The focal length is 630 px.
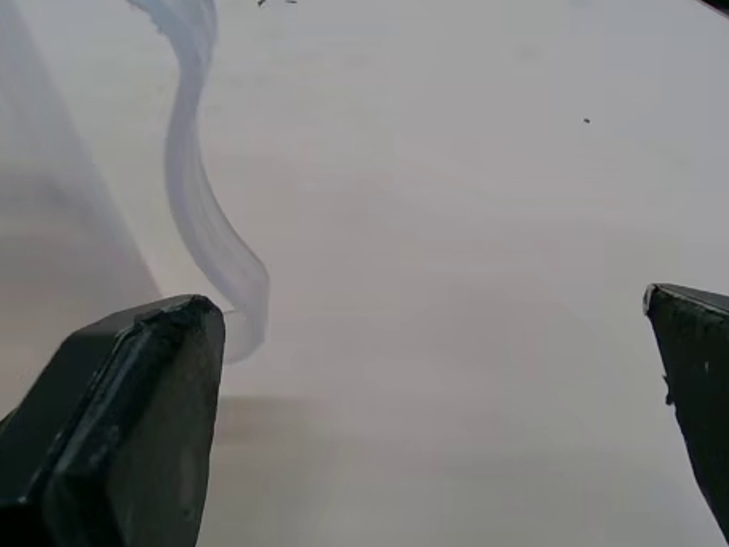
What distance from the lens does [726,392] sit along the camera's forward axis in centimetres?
7.4

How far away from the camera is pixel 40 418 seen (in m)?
0.06

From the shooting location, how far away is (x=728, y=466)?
2.90 inches

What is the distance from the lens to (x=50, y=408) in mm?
62
